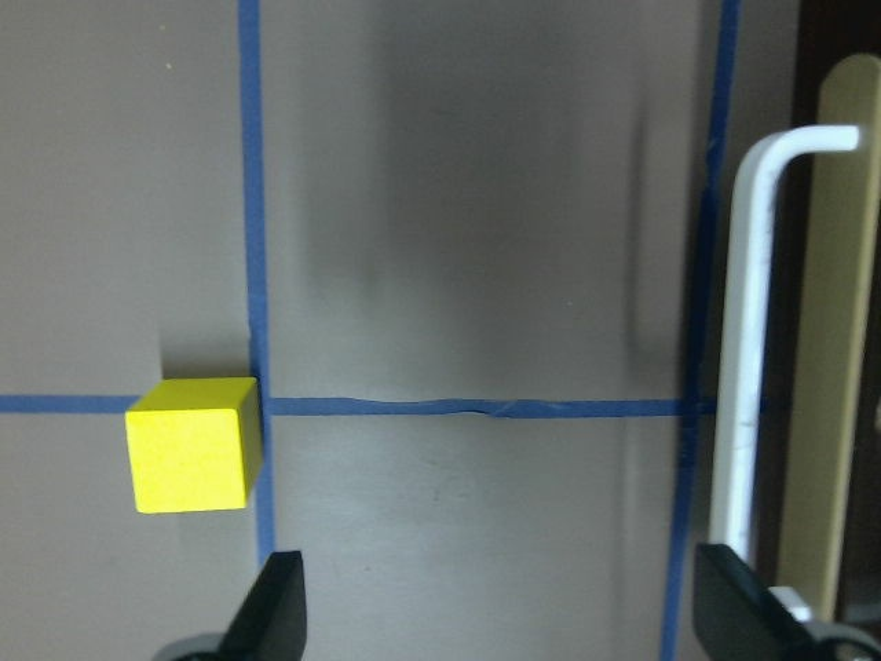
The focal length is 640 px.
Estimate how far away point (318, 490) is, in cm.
35.8
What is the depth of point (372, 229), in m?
0.332
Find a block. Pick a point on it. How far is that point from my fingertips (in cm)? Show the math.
Where the fingertips would meet: at (493, 561), depth ≈ 16.0 cm
Block: at (194, 427), depth ≈ 29.7 cm
Ahead = object depth - fingertip depth = 29.7 - 16.0 = 13.7 cm
Right of the fingertips ≈ -12.9 cm
Down from the fingertips ≈ -1.3 cm
Distance = √(ahead² + right² + down²) = √(13.7² + (-12.9)² + (-1.3)²) = 18.9 cm
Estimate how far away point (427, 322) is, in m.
0.345
